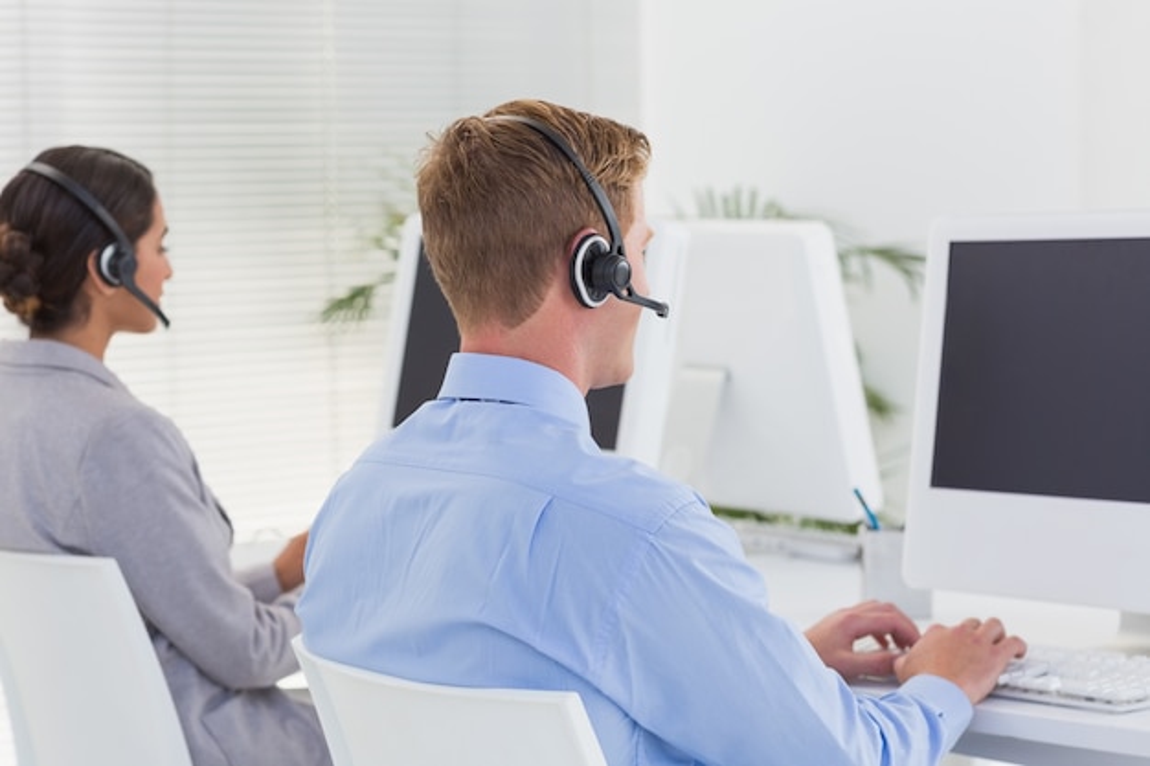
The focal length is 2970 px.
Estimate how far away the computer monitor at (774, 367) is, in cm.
368.9
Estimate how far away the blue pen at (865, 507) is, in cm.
337.4
